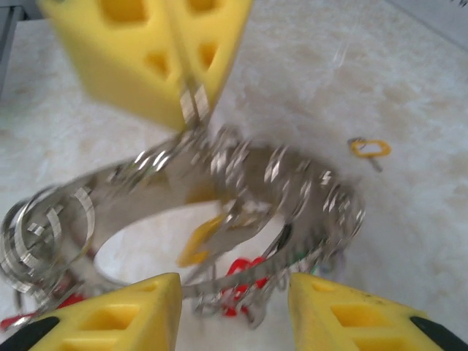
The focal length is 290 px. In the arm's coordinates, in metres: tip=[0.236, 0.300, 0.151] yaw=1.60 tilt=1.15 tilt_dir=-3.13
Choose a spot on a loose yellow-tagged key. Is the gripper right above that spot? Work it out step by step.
Loose yellow-tagged key: pixel (369, 148)
Where the gripper would land: below the image
Gap right in the image ≈ 0.161 m
Gap up in the image ≈ 0.203 m
Image right, in the arm's axes = (cos(yaw), sin(yaw)) = (cos(1.60), sin(1.60)) = (-0.029, 1.000)
Image up, in the arm's axes = (-sin(yaw), cos(yaw)) = (-1.000, -0.029)
Move = gap right × image right + gap up × image up = 0.161 × (-0.029, 1.000) + 0.203 × (-1.000, -0.029) = (-0.208, 0.155) m
New position = tip + move = (0.236, 0.300) + (-0.208, 0.155) = (0.028, 0.455) m
Distance to move = √((-0.208)² + 0.155²) = 0.259 m
Lined up (within 0.02 m)? 0.259 ≥ 0.02, so no
